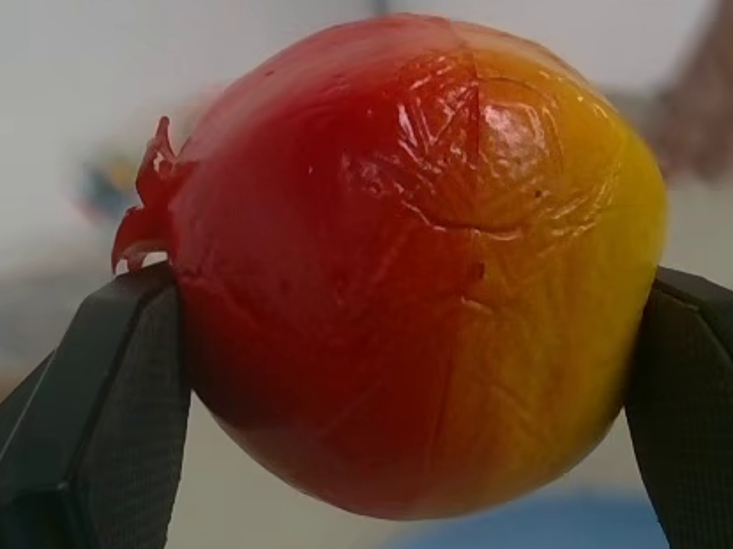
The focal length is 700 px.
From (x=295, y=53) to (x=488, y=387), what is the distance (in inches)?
1.92

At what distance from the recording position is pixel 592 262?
0.264ft

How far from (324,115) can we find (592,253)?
3.4 cm

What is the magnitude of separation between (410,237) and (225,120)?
29 millimetres

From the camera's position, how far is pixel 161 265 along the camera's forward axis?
91mm

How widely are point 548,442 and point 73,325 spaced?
5.5 cm

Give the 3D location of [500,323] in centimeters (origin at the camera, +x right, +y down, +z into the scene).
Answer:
(1.5, 0.5, 7.9)

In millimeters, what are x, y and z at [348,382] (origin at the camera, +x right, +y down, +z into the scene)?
(-2, 12, 81)

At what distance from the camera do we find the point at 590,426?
86mm

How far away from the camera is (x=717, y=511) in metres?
0.074

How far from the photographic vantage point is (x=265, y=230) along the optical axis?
0.080m

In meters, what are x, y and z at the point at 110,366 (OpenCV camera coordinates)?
(-0.025, 0.009, 0.069)

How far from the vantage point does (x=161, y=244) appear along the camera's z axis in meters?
0.090

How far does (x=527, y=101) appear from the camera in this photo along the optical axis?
79 mm

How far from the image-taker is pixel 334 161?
0.076 meters

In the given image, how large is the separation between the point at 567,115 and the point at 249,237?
1.55 inches

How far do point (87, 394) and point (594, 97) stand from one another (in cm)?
6.7

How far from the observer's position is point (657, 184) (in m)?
0.087
